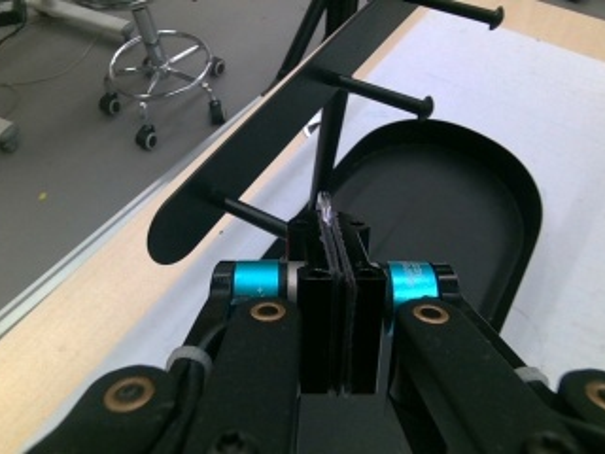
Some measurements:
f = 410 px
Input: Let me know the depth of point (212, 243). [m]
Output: 0.326 m.
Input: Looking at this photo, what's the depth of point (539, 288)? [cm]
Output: 30.7 cm.
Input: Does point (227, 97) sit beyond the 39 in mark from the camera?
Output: Yes.
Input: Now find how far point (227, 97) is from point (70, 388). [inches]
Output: 52.8 in.
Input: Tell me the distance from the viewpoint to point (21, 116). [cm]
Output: 145.8 cm.
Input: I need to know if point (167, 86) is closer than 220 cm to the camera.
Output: Yes.
